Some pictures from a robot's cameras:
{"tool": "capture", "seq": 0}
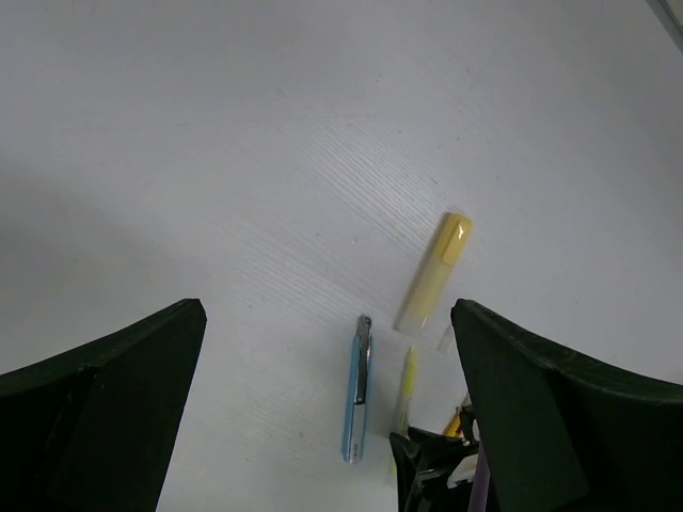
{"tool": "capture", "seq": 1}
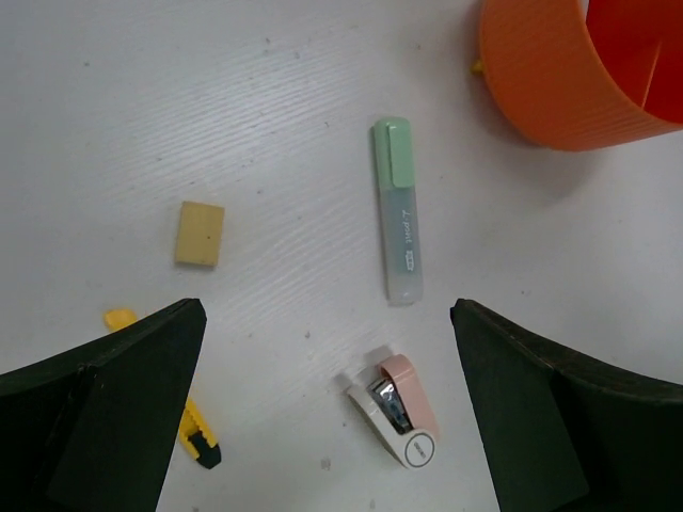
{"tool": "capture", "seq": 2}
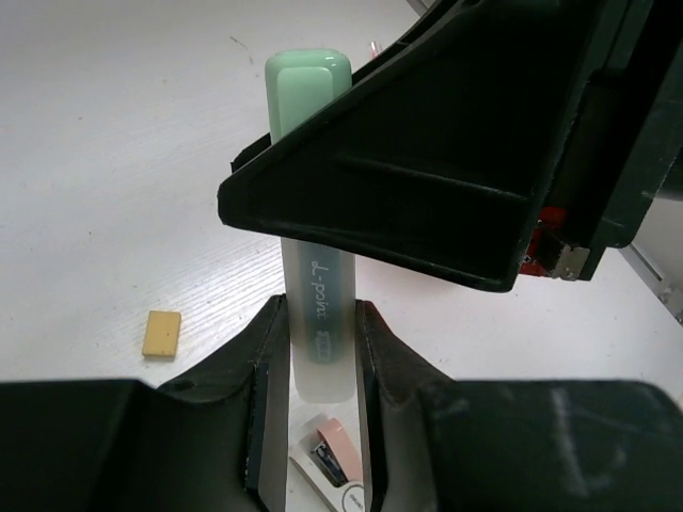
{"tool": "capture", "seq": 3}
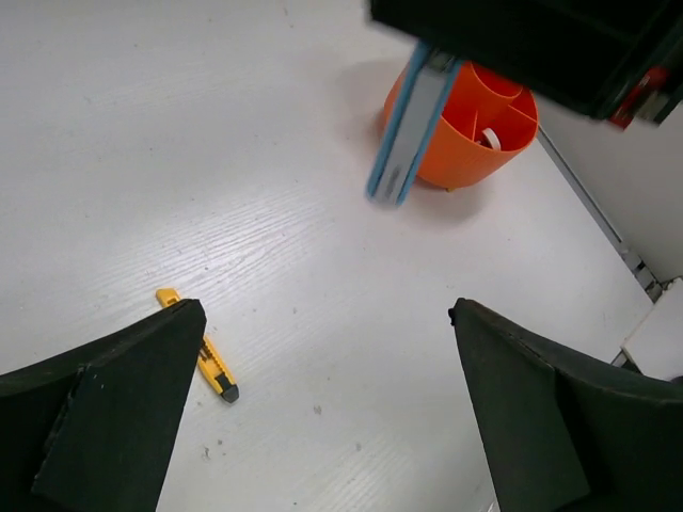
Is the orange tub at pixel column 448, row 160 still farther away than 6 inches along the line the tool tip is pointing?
yes
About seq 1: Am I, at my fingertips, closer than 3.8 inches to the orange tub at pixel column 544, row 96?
no
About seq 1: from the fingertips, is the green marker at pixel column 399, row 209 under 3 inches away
no
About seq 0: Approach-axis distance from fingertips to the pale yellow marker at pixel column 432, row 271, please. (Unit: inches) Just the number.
5.8
